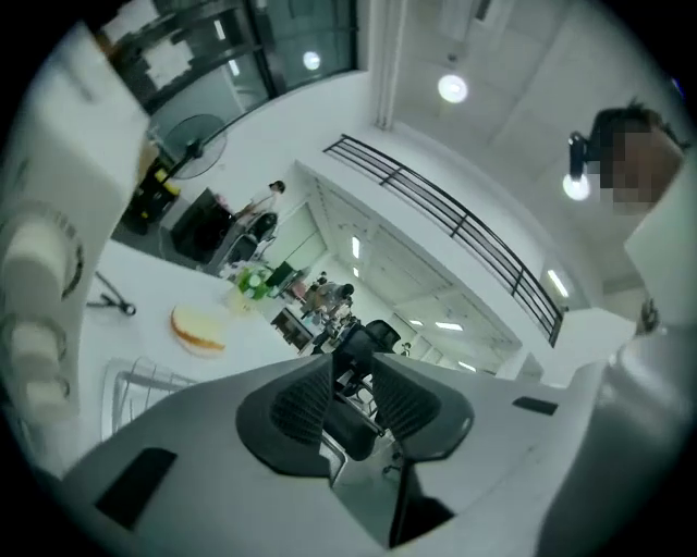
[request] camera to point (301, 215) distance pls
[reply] 164.2 in
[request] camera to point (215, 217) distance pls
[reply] 66.3 in
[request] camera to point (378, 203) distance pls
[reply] 93.3 in
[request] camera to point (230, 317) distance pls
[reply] 18.3 in
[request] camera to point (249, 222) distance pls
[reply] 66.9 in
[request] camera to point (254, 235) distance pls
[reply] 69.3 in
